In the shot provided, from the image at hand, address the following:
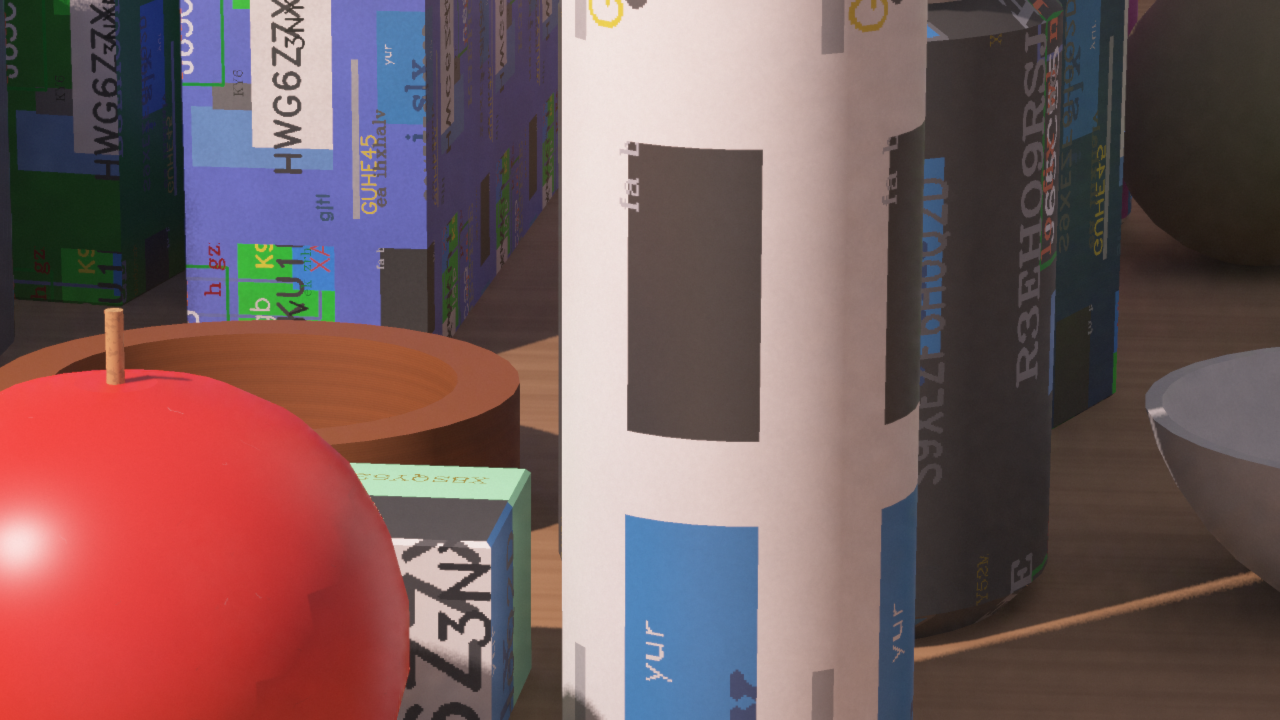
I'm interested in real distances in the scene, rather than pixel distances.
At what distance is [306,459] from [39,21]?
1.259 feet

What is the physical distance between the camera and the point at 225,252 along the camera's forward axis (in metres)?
0.874

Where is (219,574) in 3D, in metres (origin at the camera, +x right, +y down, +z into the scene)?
(-0.055, 0.028, 0.541)

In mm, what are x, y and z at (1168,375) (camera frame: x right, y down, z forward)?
(94, 3, 737)

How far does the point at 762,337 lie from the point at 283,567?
0.269 feet

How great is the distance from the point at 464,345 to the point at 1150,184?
22.7 cm

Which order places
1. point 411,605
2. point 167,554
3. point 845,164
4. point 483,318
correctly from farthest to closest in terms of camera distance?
point 483,318 > point 411,605 > point 845,164 > point 167,554

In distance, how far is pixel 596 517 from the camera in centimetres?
60.5

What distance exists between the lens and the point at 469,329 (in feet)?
3.005

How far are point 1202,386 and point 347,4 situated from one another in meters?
0.214

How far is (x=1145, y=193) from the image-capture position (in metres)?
0.968

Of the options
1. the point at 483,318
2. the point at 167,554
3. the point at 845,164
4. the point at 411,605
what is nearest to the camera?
the point at 167,554

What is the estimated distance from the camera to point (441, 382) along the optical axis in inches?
31.03

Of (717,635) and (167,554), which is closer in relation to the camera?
(167,554)

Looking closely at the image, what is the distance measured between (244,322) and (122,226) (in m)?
0.123

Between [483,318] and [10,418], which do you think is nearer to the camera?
[10,418]

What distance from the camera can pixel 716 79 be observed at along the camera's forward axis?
0.579 metres

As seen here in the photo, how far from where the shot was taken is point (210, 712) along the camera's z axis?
0.540 meters

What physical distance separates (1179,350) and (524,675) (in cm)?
27.1

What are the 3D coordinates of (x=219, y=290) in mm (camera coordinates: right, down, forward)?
(-89, -15, 876)

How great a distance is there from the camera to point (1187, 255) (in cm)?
99.4

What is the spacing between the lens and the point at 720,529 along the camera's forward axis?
1.949 feet
